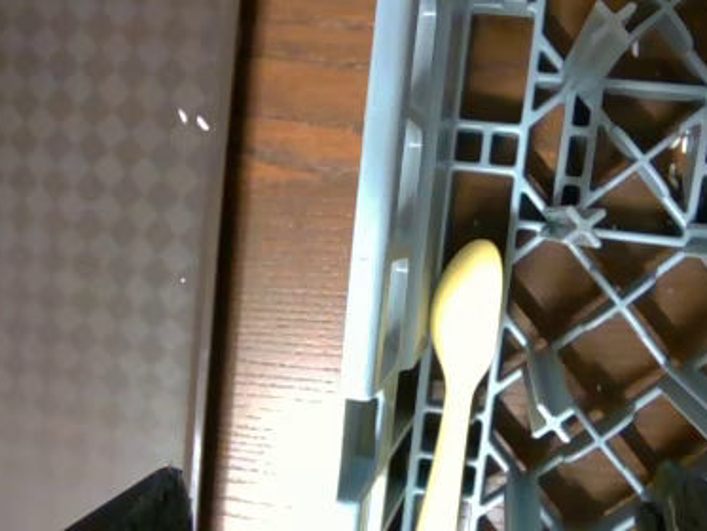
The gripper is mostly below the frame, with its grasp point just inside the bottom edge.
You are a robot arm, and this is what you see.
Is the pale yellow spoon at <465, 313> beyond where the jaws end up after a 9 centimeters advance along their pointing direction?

Yes.

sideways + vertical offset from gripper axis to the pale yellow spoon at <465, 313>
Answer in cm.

You'd move 2.0 centimeters right and 2.7 centimeters down.

